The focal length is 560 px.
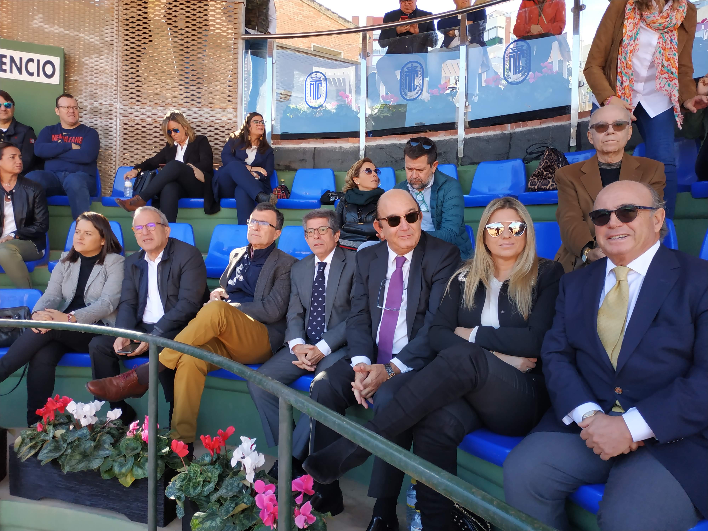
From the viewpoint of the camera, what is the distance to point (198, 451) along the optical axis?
8.59 feet

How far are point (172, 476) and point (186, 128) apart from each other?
154 inches

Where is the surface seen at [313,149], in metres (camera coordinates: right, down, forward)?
(-0.45, -1.28, 6.21)

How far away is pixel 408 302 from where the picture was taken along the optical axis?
2566 millimetres

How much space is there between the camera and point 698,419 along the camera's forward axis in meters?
1.49

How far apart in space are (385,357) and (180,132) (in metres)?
3.83

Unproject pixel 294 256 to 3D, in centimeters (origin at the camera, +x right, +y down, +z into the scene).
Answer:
(-42, -7, 404)

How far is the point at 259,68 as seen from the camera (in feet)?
21.2

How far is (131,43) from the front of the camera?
6.69 meters

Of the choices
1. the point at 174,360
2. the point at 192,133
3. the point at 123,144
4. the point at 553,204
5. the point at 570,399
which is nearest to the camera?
the point at 570,399

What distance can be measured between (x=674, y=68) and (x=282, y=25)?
17.5 metres

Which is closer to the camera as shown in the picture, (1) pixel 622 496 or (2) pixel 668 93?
(1) pixel 622 496

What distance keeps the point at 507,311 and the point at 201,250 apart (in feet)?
11.6

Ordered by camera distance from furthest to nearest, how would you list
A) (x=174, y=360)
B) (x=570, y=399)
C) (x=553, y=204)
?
(x=553, y=204)
(x=174, y=360)
(x=570, y=399)

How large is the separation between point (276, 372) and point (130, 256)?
1342 mm

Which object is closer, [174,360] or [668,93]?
[174,360]

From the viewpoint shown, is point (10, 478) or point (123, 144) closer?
point (10, 478)

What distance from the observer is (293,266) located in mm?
3213

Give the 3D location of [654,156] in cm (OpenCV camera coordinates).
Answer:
(173, -63, 322)

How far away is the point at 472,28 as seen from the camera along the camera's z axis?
5406 millimetres

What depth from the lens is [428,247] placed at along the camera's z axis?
2.65 m

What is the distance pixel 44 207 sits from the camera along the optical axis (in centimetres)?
455

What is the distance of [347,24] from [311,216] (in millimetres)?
18225
